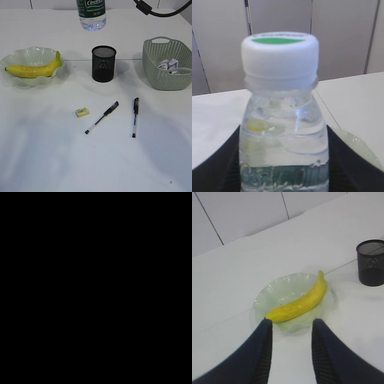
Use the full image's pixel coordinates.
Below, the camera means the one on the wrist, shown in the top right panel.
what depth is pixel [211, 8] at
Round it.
About 41 inches
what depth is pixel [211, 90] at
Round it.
About 52 inches
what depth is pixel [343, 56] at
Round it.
About 54 inches
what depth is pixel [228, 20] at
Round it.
About 43 inches
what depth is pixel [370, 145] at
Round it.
About 23 inches
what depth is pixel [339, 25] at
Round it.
About 49 inches
